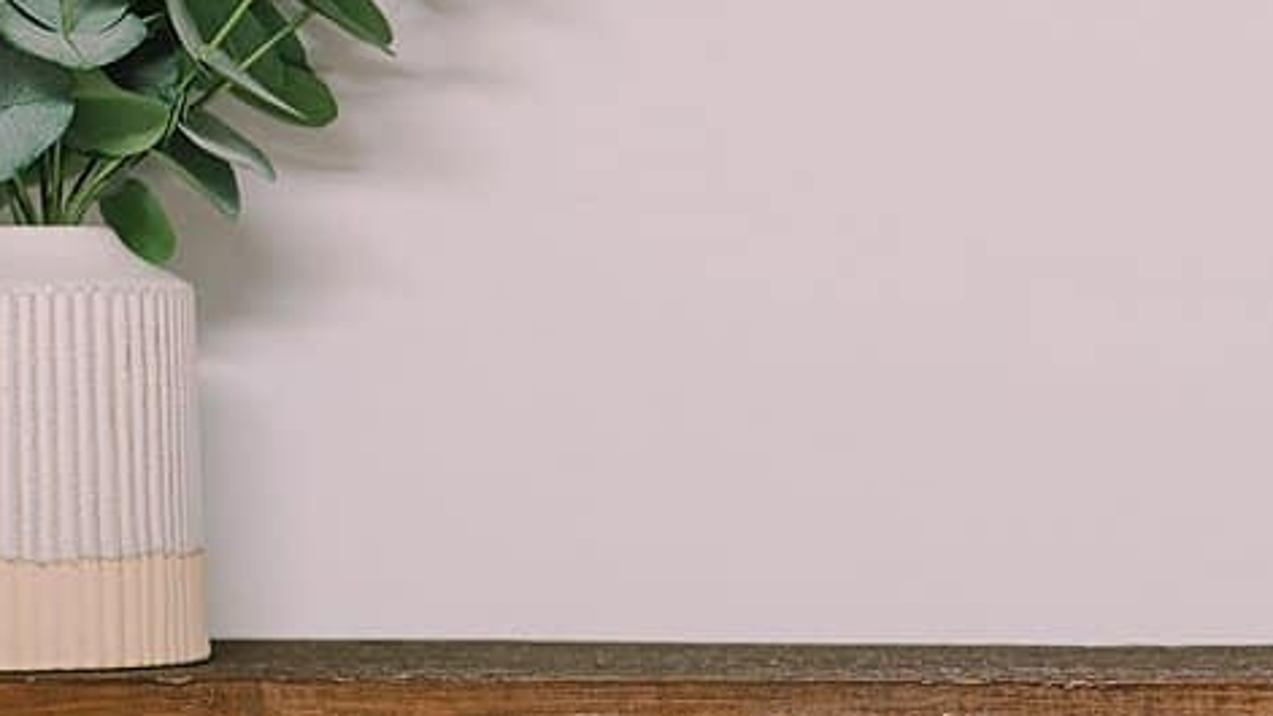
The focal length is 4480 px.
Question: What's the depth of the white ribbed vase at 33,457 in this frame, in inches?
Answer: ~55.4 in

